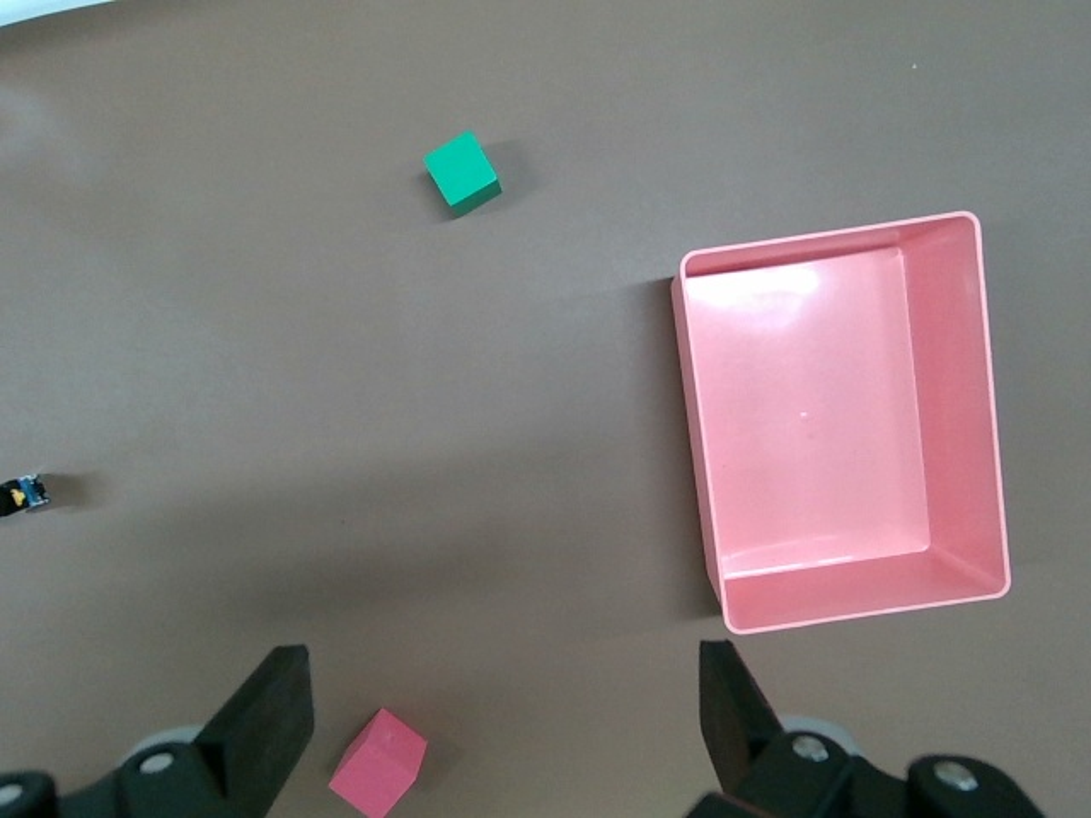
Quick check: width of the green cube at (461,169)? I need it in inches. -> That'd be about 1.9 inches.
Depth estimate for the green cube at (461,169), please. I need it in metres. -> It's about 0.568 metres away.
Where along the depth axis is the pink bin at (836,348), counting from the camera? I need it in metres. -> Depth: 0.626 metres.
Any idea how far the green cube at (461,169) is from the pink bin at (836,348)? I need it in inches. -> ~15.1 inches
